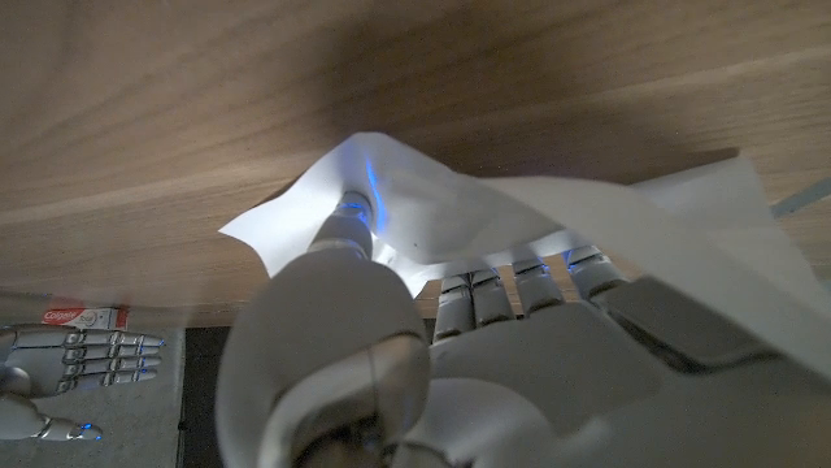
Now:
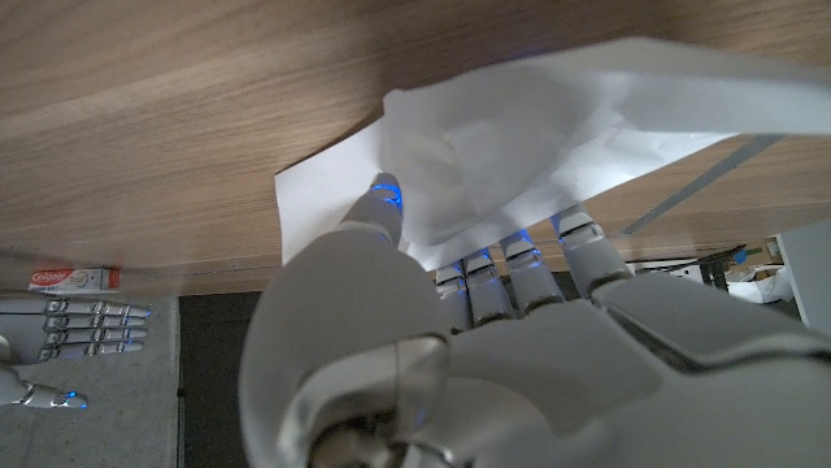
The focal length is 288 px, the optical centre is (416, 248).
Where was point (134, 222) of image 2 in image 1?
[145, 282]
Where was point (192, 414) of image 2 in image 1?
[190, 449]
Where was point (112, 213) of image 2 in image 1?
[125, 275]
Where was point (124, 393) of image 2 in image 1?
[124, 426]
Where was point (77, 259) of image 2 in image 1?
[91, 303]
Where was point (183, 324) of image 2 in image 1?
[188, 355]
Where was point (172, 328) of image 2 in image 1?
[177, 359]
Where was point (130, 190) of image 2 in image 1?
[142, 262]
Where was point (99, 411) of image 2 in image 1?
[98, 445]
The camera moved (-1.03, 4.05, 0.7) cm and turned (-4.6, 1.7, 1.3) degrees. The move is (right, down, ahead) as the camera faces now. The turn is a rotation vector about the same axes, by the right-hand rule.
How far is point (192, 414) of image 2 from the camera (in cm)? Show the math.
Same point in image 1: (190, 449)
Lens distortion: small, but non-square pixels can throw off triangulation
Estimated depth ~ 99.4 cm
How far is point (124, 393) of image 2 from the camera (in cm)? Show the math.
Same point in image 1: (124, 426)
Lens distortion: small, but non-square pixels can throw off triangulation
Estimated depth ~ 88.6 cm
